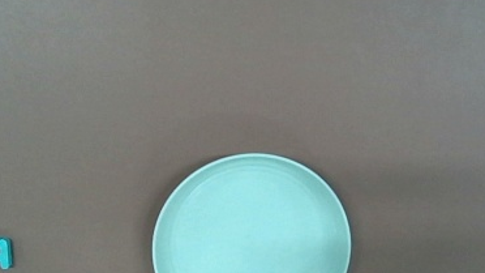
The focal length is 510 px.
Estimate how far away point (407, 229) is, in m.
0.535
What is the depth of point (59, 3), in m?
0.463
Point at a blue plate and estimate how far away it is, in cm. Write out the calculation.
Location: (252, 233)
Edge pixels: (153, 248), (350, 248)
Apparent size = 350 - 153 = 197 px
Physical size ≈ 19.8 cm
Distance = focal length * physical size / apparent size = 510 * 19.8 / 197 = 51.3 cm
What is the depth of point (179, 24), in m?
0.474
